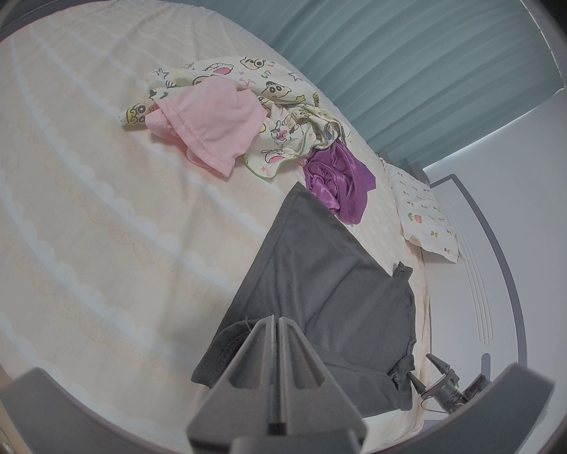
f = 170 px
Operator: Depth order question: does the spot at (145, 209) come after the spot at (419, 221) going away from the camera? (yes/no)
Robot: no
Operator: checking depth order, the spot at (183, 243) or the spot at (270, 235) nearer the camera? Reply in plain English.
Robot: The nearer one is the spot at (183, 243).
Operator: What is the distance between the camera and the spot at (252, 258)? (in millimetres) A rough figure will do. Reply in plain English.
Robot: Depth: 191 millimetres.
